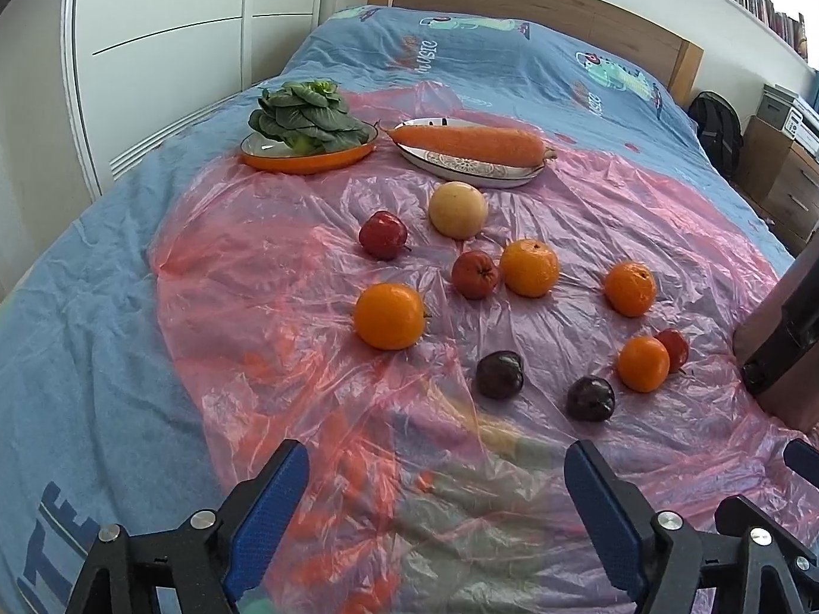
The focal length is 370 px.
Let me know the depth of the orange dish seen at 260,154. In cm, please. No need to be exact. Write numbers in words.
thirty-six centimetres
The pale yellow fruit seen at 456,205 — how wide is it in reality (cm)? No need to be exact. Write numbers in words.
five centimetres
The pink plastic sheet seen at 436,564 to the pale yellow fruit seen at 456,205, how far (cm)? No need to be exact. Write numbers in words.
twenty-six centimetres
